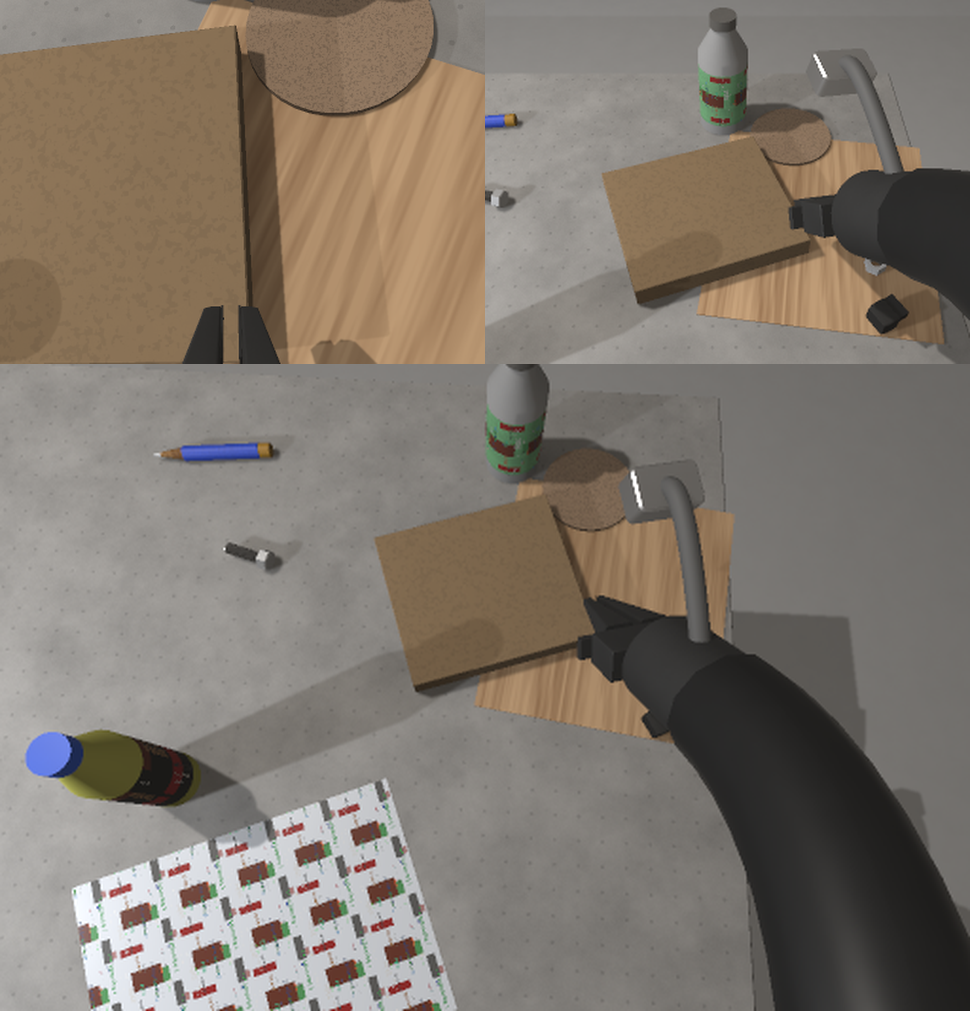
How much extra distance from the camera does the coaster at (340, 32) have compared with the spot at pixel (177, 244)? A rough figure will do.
approximately 4 centimetres
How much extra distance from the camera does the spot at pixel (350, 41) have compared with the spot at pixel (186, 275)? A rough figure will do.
approximately 4 centimetres
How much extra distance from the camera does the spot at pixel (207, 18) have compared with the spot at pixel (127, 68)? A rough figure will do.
approximately 3 centimetres
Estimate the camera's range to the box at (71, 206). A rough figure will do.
approximately 18 centimetres
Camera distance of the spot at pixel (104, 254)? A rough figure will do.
approximately 18 centimetres
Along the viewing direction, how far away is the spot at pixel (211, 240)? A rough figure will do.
approximately 17 centimetres
